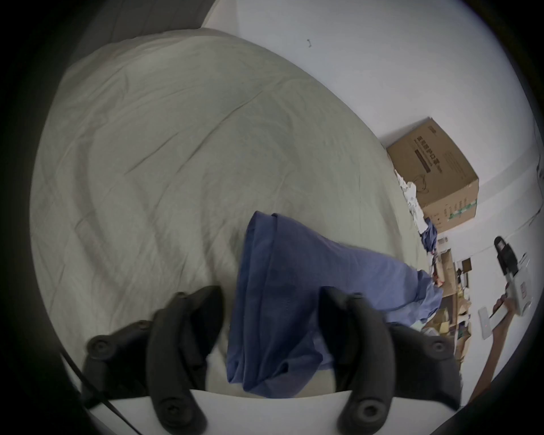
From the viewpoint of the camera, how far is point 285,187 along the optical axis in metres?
0.17

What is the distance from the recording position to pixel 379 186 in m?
0.39

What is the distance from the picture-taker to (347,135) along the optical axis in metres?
0.41

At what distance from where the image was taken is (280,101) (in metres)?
0.26

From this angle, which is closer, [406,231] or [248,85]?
[248,85]

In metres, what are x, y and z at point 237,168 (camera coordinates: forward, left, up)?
(0.144, 0.032, 0.046)

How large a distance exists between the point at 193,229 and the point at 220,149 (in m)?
0.08

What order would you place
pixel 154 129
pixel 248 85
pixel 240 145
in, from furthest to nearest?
pixel 248 85, pixel 240 145, pixel 154 129

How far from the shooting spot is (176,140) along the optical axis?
11.9 centimetres

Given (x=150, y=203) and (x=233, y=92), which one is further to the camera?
(x=233, y=92)

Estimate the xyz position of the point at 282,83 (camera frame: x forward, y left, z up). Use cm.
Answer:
(32.5, -2.8, 35.0)

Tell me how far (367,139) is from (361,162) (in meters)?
0.36

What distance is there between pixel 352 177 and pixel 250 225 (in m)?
0.25

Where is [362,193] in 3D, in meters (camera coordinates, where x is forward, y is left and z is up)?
(0.289, -0.181, 0.049)

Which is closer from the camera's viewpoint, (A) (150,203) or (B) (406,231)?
(A) (150,203)

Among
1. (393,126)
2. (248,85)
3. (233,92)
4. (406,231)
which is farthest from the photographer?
(393,126)

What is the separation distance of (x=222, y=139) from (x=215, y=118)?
0.119 ft

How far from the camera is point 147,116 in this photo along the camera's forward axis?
0.11m

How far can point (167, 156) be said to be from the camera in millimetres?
110

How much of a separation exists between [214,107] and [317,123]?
0.23 metres

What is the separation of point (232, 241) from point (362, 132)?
0.80 metres

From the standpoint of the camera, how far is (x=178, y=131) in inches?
4.87

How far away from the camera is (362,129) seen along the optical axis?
2.173 feet
